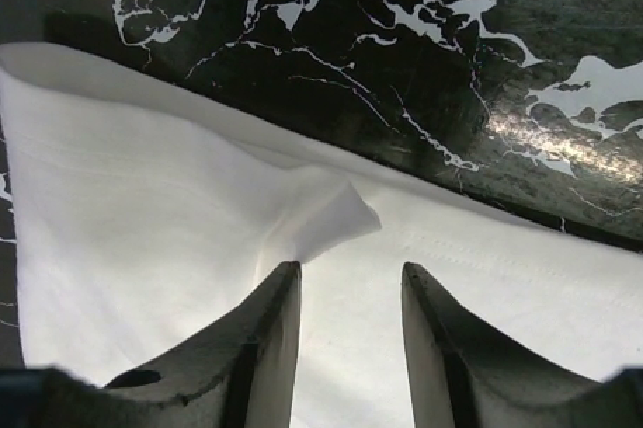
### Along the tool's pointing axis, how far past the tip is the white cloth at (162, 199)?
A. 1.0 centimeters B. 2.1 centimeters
B. 2.1 centimeters

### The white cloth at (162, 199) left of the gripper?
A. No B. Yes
B. Yes

